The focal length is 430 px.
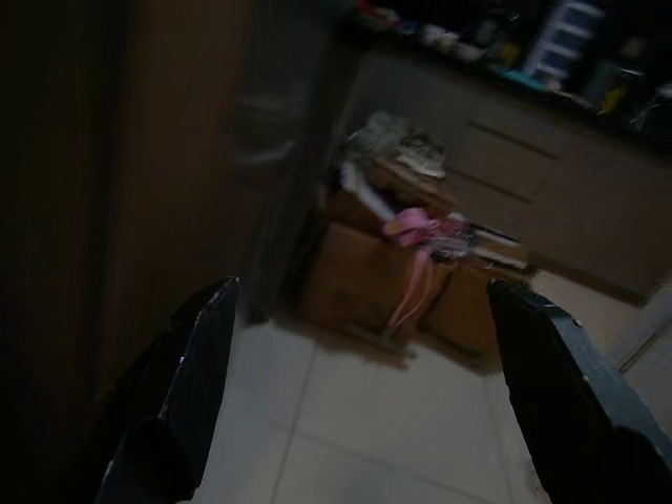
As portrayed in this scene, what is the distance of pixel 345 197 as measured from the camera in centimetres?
104.8

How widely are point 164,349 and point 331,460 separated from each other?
97.9 cm

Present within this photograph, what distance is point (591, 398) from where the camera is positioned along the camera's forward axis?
6.8cm

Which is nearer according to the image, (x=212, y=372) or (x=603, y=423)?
(x=603, y=423)

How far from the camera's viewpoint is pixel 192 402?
7.7 cm

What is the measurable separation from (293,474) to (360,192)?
25.55 inches

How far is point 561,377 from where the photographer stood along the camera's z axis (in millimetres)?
75

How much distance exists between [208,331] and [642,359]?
116.2 centimetres

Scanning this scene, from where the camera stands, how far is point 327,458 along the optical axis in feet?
3.105

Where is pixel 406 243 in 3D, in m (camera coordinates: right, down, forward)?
(0.166, -0.015, 1.056)

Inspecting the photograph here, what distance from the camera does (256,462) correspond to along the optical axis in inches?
35.12

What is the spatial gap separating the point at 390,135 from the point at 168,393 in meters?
1.265

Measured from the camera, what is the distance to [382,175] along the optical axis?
1.057m

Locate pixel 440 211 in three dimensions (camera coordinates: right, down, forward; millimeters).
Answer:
(251, -94, 1065)

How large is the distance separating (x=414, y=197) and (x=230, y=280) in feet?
3.223

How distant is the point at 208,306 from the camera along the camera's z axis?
3.57 inches

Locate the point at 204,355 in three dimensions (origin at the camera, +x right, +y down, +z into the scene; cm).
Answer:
(-2.7, 2.1, 8.5)

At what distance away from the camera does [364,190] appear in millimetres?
1058

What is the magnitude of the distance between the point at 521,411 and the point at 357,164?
105.9cm
